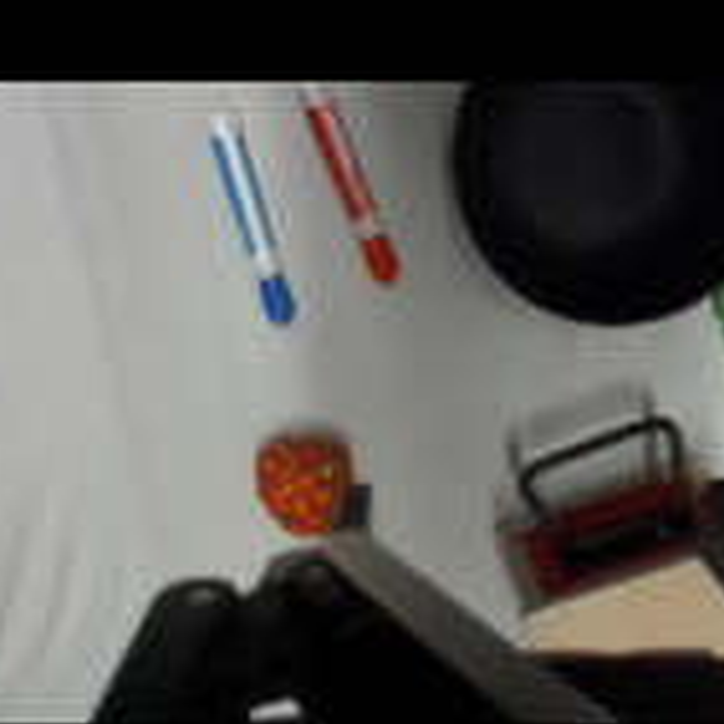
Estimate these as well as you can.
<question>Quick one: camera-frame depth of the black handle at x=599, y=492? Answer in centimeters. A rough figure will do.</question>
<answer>The camera is 42 centimeters from the black handle at x=599, y=492.</answer>
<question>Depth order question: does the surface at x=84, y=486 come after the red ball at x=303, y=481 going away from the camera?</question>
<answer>Yes.</answer>
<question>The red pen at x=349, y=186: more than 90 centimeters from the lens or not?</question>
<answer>No.</answer>
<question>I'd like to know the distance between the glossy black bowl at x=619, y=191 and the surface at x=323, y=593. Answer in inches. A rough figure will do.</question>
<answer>Approximately 14 inches.</answer>
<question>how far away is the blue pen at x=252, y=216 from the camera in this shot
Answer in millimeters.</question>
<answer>Close to 381 millimeters.</answer>
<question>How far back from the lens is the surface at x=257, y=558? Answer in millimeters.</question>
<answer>440 millimeters from the camera.</answer>
